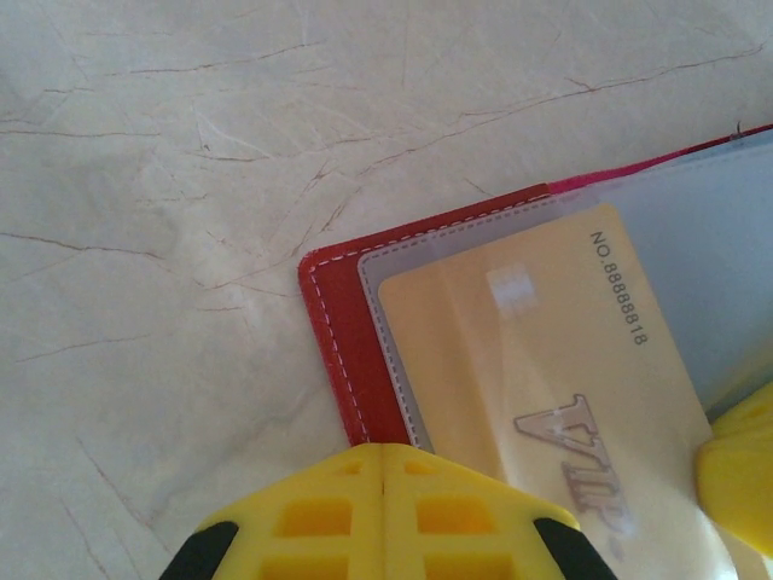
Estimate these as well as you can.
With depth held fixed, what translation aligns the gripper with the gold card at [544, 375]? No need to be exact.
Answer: 33 millimeters to the right / 14 millimeters up.
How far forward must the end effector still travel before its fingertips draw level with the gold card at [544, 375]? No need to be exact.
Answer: 12 millimeters.
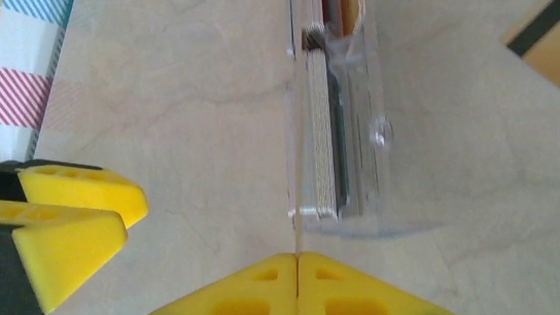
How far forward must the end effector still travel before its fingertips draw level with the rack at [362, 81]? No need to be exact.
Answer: 129 millimeters.
